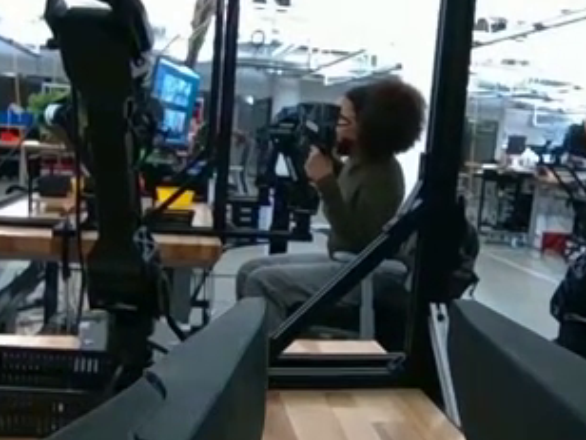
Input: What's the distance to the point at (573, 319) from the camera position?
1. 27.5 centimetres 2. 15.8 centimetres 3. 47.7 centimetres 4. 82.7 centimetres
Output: 4
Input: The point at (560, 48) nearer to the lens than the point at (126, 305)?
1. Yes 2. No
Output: 2
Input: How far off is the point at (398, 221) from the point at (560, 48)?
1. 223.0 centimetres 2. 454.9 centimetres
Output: 2
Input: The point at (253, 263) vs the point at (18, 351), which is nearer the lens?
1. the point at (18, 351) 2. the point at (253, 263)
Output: 1
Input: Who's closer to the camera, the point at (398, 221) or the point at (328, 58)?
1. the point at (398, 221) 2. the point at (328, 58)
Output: 1
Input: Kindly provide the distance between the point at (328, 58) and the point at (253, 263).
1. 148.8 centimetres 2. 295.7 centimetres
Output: 2
